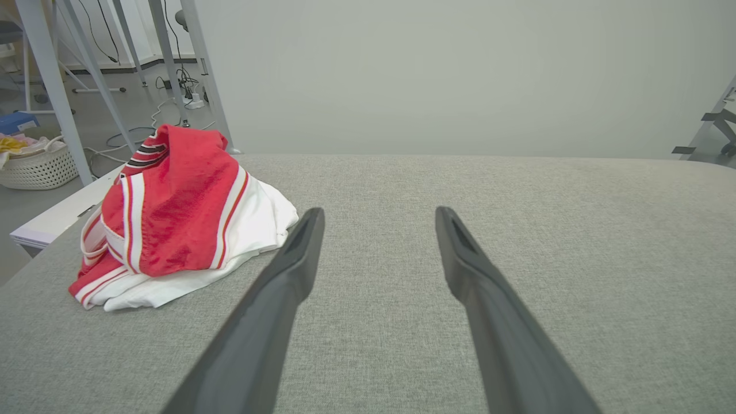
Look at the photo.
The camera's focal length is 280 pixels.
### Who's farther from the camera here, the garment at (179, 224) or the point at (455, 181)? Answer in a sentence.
Between the garment at (179, 224) and the point at (455, 181), the greater distance from the camera belongs to the point at (455, 181).

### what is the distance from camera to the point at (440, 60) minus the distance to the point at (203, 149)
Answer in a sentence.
With the point at (203, 149) set to zero depth, the point at (440, 60) sits at 13.0 inches.

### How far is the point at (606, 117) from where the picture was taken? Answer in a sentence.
The camera sees the point at (606, 117) at a depth of 24.7 inches.

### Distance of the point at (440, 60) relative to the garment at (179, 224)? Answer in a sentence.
Measured in 3D, the distance from the garment at (179, 224) to the point at (440, 60) is 21.5 inches.

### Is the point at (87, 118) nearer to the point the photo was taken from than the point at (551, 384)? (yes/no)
no

